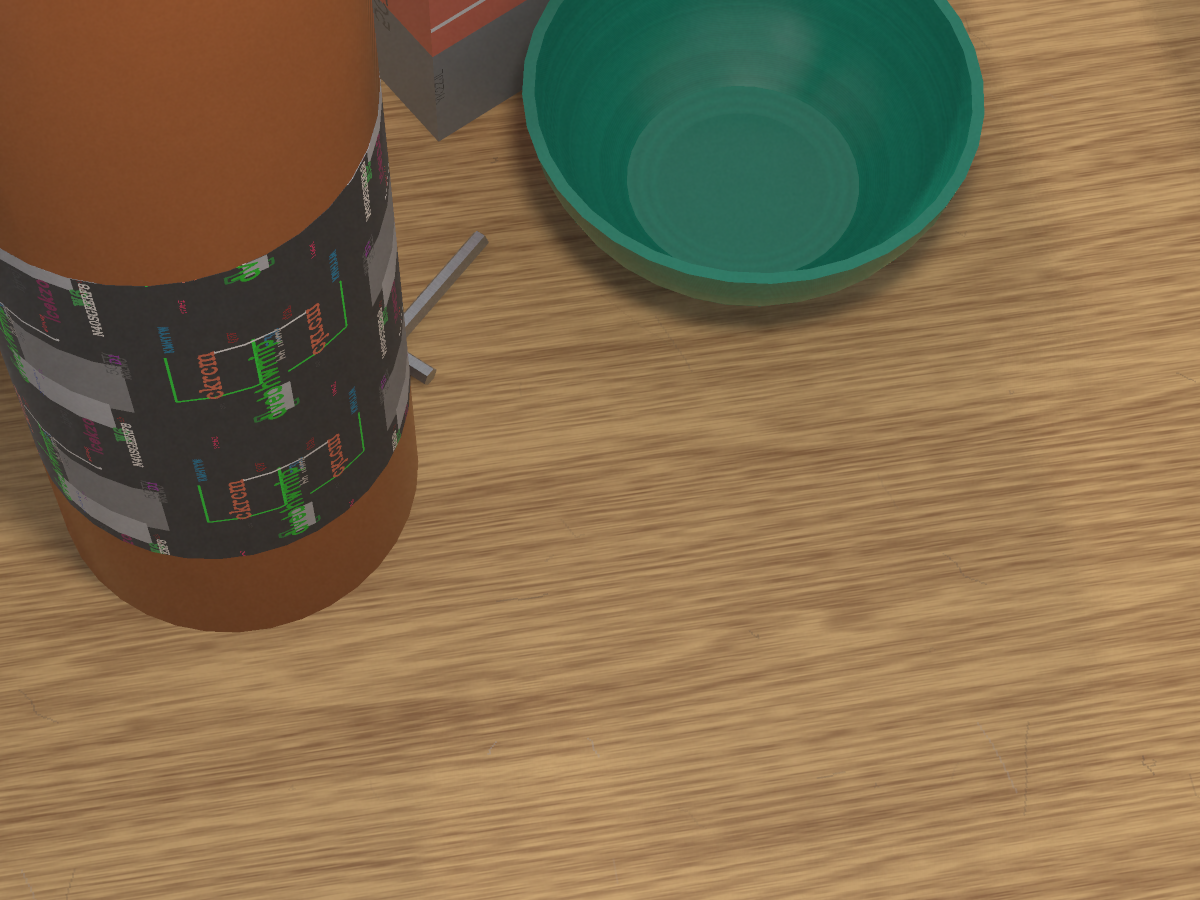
Query: I want the one farther from the camera, the spot at (212, 431) or the hex key at (436, 294).
Result: The hex key at (436, 294)
Query: How far is the spot at (280, 798) away from the bowl at (753, 135) (cm)?
Result: About 21.7 centimeters
Query: how far the spot at (891, 54) from the hex key at (436, 294)
Give it in cm.
Result: About 13.4 centimeters
Query: Distance from camera to the bowl at (753, 135): does it exceed 40 centimeters?
Result: Yes
